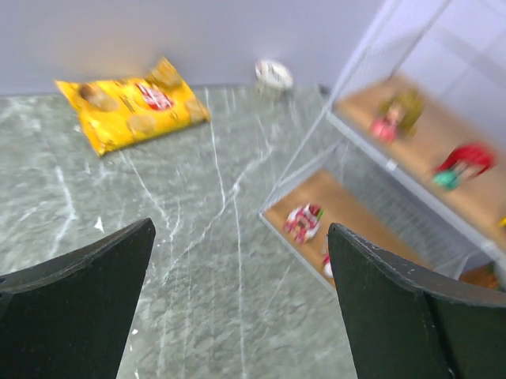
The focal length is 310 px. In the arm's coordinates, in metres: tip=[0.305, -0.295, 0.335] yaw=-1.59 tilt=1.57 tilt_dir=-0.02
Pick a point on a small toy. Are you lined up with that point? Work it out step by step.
Small toy: at (303, 220)
Where the gripper would land if lowered straight down: (164, 356)
Error right in the picture ≈ 0.174 m
Error up in the picture ≈ 0.198 m
Picture right, in the arm's axes = (cos(yaw), sin(yaw)) = (cos(-1.59), sin(-1.59)) = (-0.019, -1.000)
Picture up, in the arm's axes = (-sin(yaw), cos(yaw)) = (1.000, -0.019)
Move = error right * picture right + error up * picture up = 0.174 * (-0.019, -1.000) + 0.198 * (1.000, -0.019) = (0.195, -0.178) m
Goal = tip + move = (0.305, -0.295) + (0.195, -0.178) = (0.500, -0.473) m
Length of the move = sqrt(0.195^2 + (-0.178)^2) = 0.264 m
Lined up (within 0.02 m)? 0.264 >= 0.02, so no
